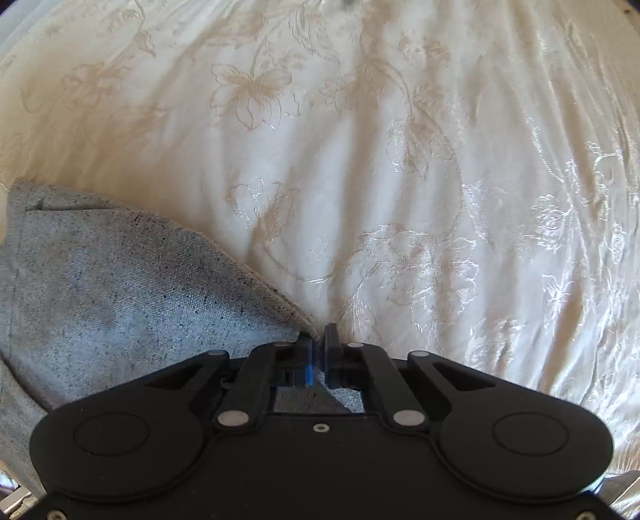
What's the depth of the bedspread at (400, 160) in this frame? (in mm) Return JSON.

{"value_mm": 182}

is the camera less than 400 millimetres away from pixel (196, 157)
Return JSON.

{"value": true}

Are the camera and pixel (487, 207) separated by more than 250 millimetres? Return JSON.

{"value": false}

Depth of pixel (286, 31) from the viewer? (in mm) Return JSON.

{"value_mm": 201}

